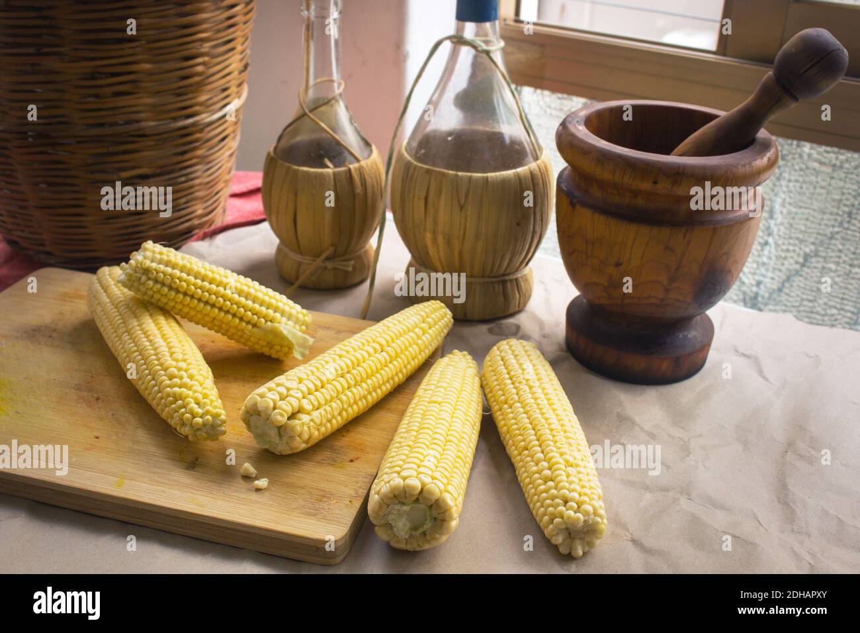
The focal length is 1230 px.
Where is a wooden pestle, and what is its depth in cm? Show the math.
Pixel: (774, 92)
Edge pixels: (671, 154), (839, 42)
Apparent size = √((839 − 671)² + (154 − 42)²) = 202 px
Actual size ≈ 12.0 cm
Distance = focal length × actual size / apparent size = 1230 × 12.0 / 202 = 73.1 cm
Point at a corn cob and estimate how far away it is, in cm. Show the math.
Pixel: (545, 446)
Edge pixels: (502, 341), (587, 549)
Apparent size = √((587 − 502)² + (549 − 341)²) = 225 px
Actual size ≈ 12.7 cm
Distance = focal length × actual size / apparent size = 1230 × 12.7 / 225 = 69.4 cm
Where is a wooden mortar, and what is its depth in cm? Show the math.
Pixel: (648, 237)
Edge pixels: (641, 381), (656, 102)
Apparent size = √((656 − 641)² + (381 − 102)²) = 279 px
Actual size ≈ 17.5 cm
Distance = focal length × actual size / apparent size = 1230 × 17.5 / 279 = 77.2 cm
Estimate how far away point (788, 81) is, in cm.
73.6
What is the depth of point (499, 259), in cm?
86.2
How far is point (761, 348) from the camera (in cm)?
86.1
